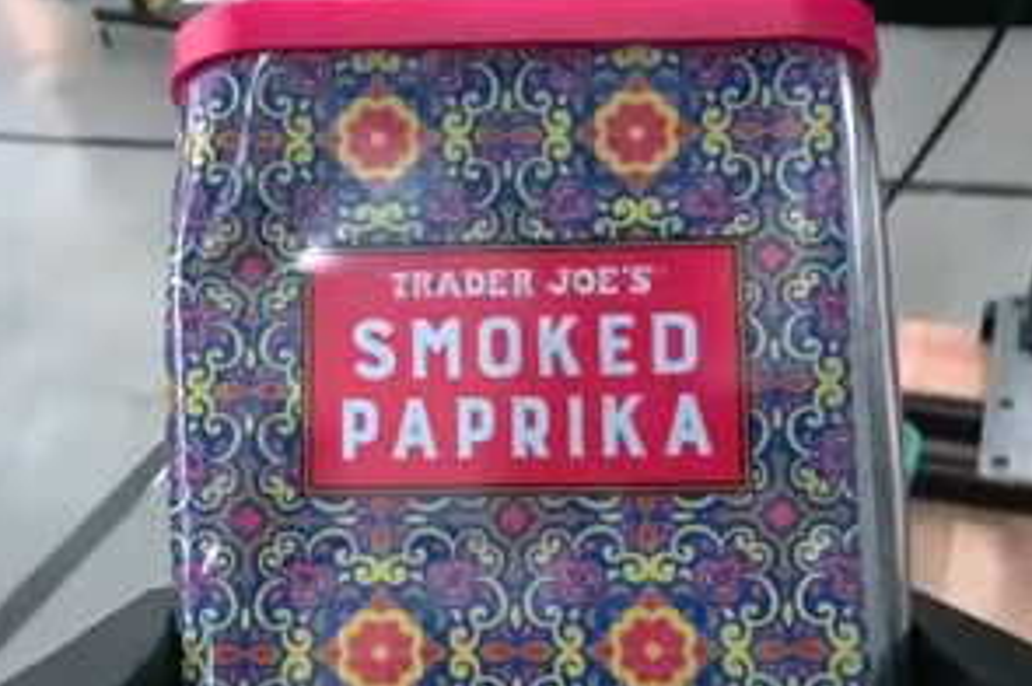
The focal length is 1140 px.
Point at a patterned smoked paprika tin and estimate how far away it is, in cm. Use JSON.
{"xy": [540, 425], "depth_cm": 9.1}
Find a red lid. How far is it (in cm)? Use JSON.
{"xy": [732, 12], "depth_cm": 9.4}
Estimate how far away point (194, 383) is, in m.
0.092
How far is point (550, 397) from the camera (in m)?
0.092
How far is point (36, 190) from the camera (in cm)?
353.8
